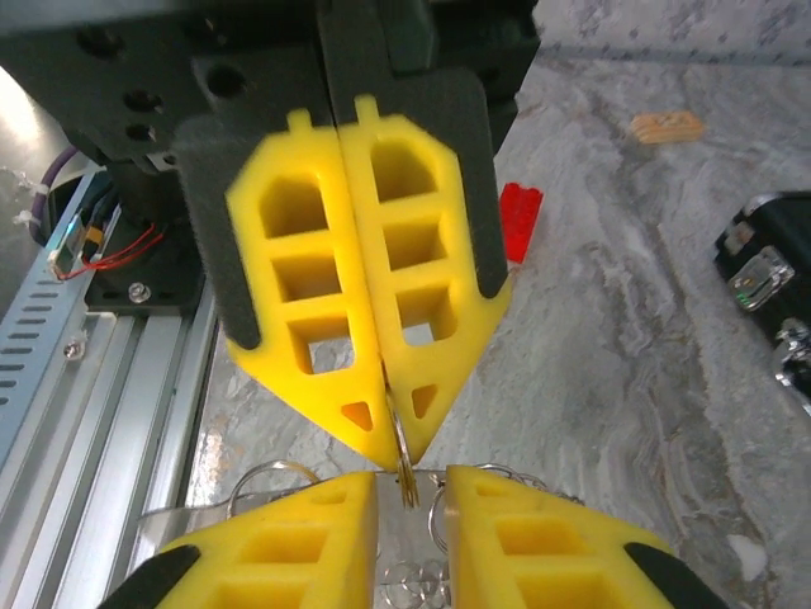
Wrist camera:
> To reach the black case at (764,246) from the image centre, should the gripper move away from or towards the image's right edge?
Towards.
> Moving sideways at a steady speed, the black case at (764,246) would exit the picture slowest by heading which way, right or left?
Left.
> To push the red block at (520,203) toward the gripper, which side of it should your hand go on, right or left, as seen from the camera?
Right.
